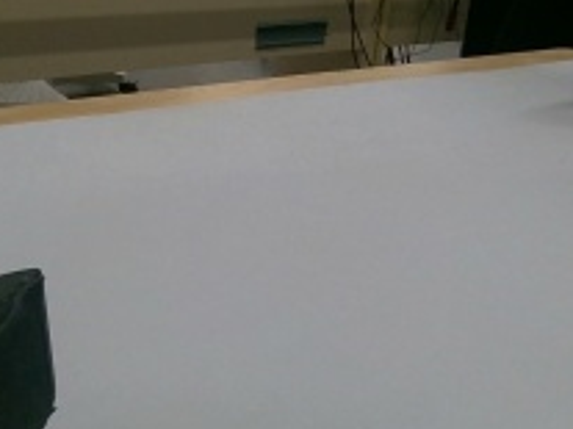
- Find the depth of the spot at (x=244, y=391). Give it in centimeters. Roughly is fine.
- It's 20 cm away.
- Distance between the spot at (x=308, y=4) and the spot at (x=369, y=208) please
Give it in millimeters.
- It comes to 1404 mm.
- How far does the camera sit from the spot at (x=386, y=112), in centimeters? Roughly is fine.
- Maybe 46 cm.
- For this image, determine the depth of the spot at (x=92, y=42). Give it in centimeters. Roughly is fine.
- 141 cm from the camera.
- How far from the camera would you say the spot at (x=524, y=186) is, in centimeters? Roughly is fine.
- It's 36 cm away.
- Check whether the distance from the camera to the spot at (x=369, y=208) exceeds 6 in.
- yes
